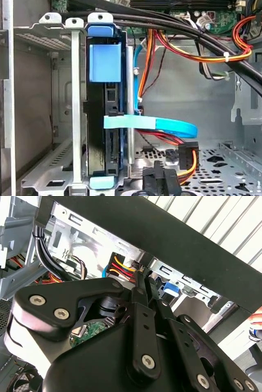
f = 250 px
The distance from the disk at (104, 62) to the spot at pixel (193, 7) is 0.183 meters.
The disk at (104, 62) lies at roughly 0.171 meters from the camera.
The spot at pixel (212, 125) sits 0.333 meters from the camera.
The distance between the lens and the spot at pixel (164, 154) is 0.310 meters.
